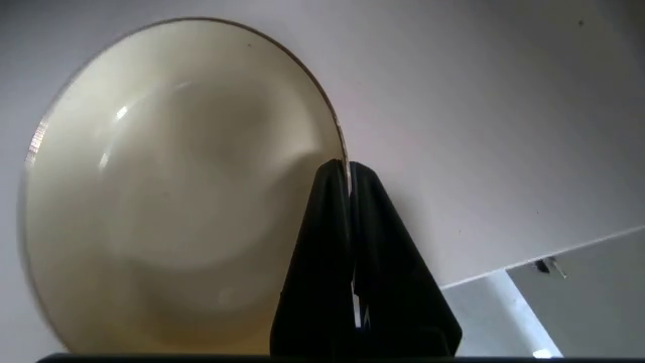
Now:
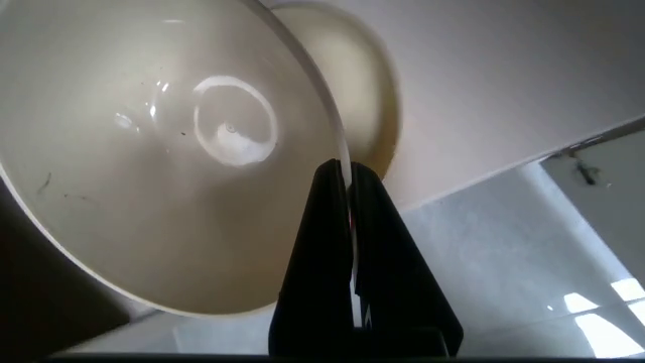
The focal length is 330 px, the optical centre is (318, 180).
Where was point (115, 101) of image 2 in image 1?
out of view
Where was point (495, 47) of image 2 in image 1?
[468, 112]
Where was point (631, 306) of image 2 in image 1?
out of view
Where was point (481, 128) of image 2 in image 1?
[449, 206]
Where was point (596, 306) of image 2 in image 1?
out of view
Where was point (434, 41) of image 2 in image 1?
[399, 95]
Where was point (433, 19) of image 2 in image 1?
[399, 70]
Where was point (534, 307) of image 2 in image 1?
out of view
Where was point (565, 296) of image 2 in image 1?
out of view
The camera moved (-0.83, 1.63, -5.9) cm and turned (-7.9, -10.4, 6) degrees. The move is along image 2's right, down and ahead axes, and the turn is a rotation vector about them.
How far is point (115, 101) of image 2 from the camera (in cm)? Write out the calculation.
Same point in image 1: out of view, so can't triangulate
Depth by eye ≈ 17.9 cm
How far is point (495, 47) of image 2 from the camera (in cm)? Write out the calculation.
Same point in image 1: (468, 112)
Lens distortion: small
Without the rotation = (468, 112) rotated by (7.9, 10.4, -6) degrees = (545, 31)
Parallax in x = 545 - 495 = 50 px
Pixels from centre = 545 - 318 = 227 px
Depth = (focal length · move right - pixels from centre · move ahead) / parallax = (330 · (-0.83) - 227 · (-5.9)) / 50 = (-273.9 - (-1339.3)) / 50 = 1065.4 / 50 = 21.3 cm
